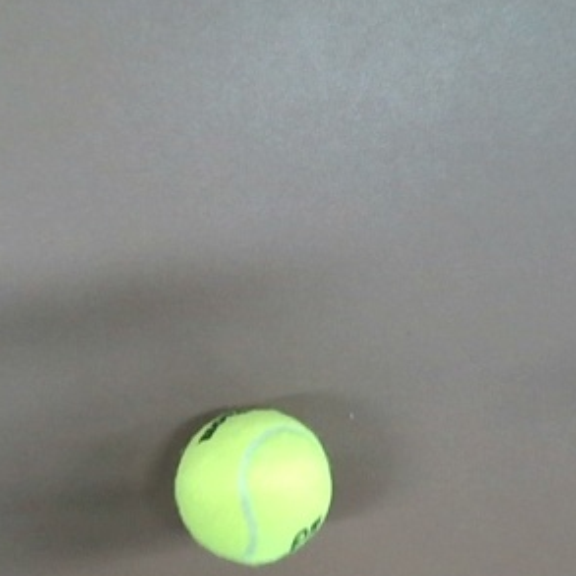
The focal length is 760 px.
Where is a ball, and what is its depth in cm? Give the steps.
Pixel: (256, 488)
Endpoints: (173, 487), (333, 487)
Span in the image = 333 - 173 = 160 px
Physical span ≈ 7.2 cm
Distance = focal length × physical span / span in the image = 760 × 7.2 / 160 = 34.2 cm
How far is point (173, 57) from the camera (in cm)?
31.5
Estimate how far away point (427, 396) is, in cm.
36.1
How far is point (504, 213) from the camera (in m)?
0.34
